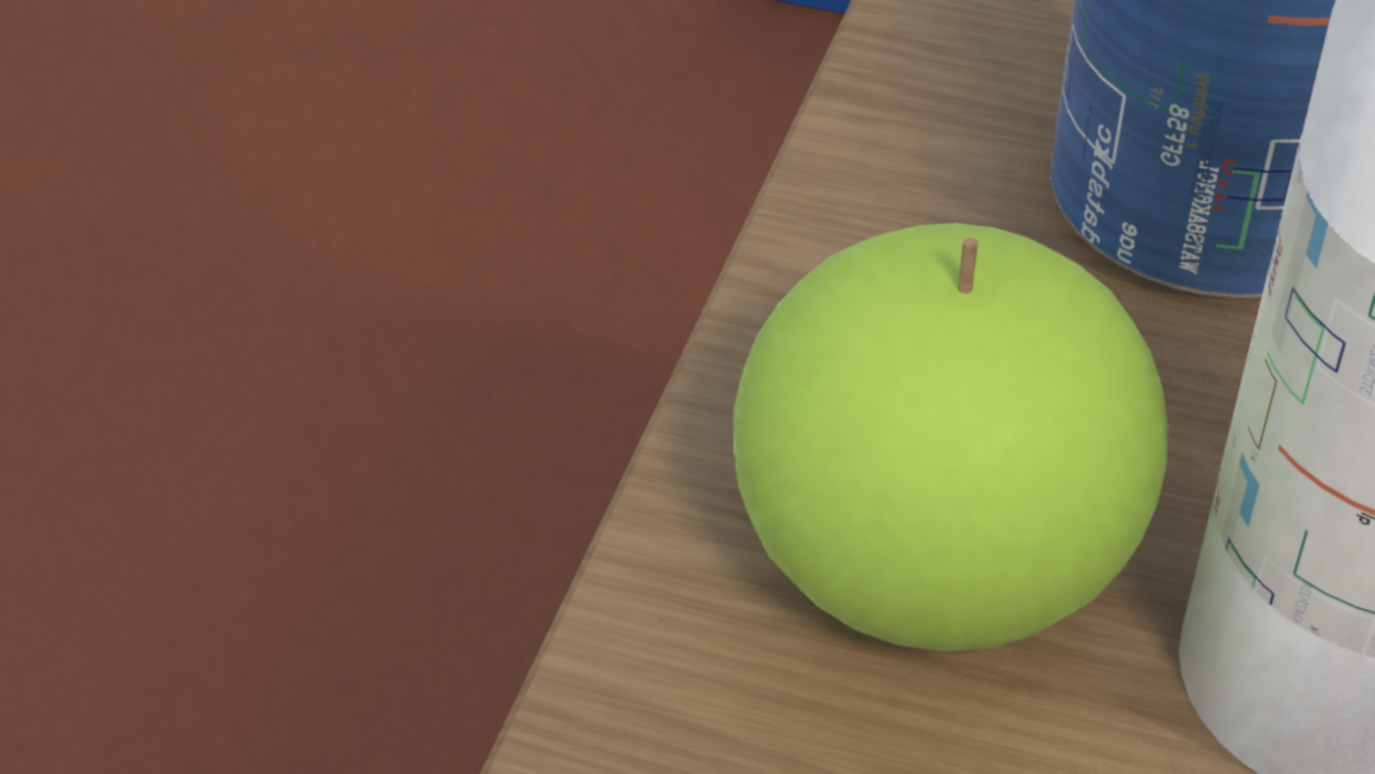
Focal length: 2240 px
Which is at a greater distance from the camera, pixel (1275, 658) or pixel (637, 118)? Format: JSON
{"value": "pixel (637, 118)"}
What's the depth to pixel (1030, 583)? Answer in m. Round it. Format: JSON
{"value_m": 0.37}
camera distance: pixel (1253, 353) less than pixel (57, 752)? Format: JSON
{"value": true}
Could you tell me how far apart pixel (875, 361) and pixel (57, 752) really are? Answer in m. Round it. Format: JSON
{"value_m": 1.08}
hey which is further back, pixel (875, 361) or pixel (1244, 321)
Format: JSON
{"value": "pixel (1244, 321)"}
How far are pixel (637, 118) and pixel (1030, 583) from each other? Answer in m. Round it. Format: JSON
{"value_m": 1.44}
